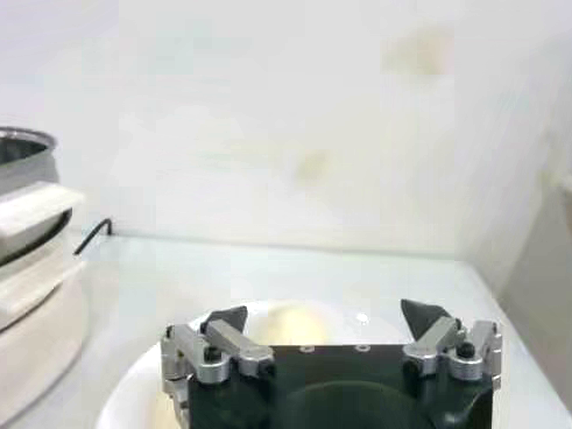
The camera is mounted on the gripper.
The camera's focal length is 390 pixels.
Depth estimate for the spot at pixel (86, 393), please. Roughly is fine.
388 millimetres.
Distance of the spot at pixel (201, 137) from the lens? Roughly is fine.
604 millimetres.
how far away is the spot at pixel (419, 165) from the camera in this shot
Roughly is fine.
586 millimetres.
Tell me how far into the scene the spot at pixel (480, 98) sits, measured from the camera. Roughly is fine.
545 millimetres.
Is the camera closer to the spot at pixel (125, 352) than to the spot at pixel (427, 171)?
Yes.
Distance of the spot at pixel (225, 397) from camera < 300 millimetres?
Yes.
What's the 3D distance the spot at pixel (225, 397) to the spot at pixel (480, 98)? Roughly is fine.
562 millimetres.
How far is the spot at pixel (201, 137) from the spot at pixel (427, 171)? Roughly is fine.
355 millimetres.
